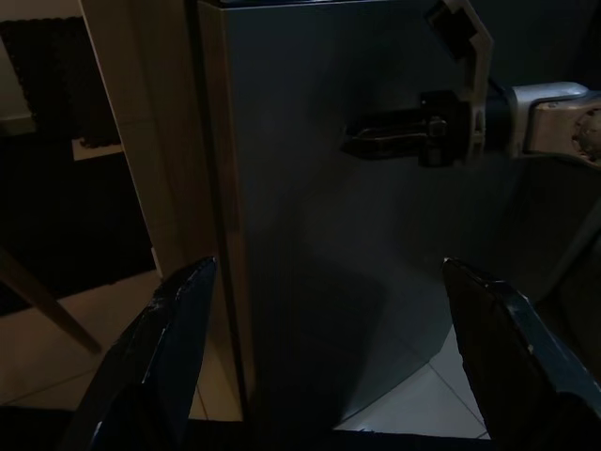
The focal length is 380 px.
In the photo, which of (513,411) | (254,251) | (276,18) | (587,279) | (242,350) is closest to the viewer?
(513,411)

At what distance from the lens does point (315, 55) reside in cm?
31.8

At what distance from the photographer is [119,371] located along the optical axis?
68 millimetres

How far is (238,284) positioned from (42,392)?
82.0 centimetres

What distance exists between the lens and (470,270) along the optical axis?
95 millimetres

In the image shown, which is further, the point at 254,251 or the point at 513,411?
the point at 254,251

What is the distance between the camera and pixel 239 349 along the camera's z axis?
57.8 centimetres

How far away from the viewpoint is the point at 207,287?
0.338ft

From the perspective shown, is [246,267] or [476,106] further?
[246,267]

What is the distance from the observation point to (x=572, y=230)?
2.798ft

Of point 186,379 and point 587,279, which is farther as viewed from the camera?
point 587,279

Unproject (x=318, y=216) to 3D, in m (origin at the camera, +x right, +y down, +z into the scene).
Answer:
(0.015, -0.009, 0.430)

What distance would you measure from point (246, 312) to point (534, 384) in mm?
438

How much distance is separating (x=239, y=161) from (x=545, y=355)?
30.4 centimetres

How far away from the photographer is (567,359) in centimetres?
6.8

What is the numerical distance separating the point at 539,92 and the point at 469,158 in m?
0.079

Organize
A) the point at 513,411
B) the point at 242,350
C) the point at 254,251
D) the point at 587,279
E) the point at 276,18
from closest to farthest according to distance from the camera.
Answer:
the point at 513,411, the point at 276,18, the point at 254,251, the point at 242,350, the point at 587,279

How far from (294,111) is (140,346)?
294 millimetres

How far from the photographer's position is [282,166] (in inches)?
14.44

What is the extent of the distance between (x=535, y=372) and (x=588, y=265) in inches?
41.83

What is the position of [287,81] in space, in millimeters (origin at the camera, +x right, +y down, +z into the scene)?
(-15, -121, 319)

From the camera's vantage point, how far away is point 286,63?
0.310 metres

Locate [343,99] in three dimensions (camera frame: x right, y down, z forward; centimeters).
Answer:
(3.5, -11.7, 35.4)
